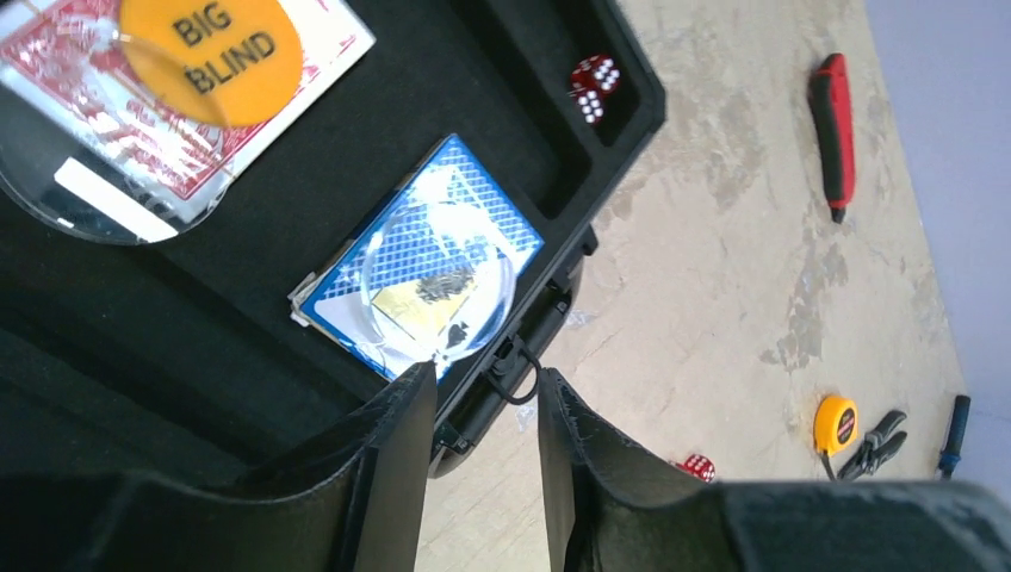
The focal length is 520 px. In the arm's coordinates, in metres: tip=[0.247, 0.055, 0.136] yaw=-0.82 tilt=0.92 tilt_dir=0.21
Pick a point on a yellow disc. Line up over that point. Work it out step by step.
Yellow disc: at (233, 42)
Going straight down, the gripper lands at: (402, 338)
Offset right in the image ≈ -0.056 m
Offset up in the image ≈ 0.099 m
Image right, in the arm's axes = (cos(yaw), sin(yaw)) = (cos(-0.82), sin(-0.82)) = (0.682, -0.731)
Image up, in the arm's axes = (-sin(yaw), cos(yaw)) = (0.731, 0.682)
Move = offset right * image right + offset up * image up = -0.056 * (0.682, -0.731) + 0.099 * (0.731, 0.682) = (0.034, 0.108) m
Target = tip + move = (0.247, 0.055) + (0.034, 0.108) = (0.281, 0.163) m
Length of the move = sqrt(0.034^2 + 0.108^2) = 0.113 m
Lined up before the move (within 0.02 m)? 0.113 >= 0.02, so no
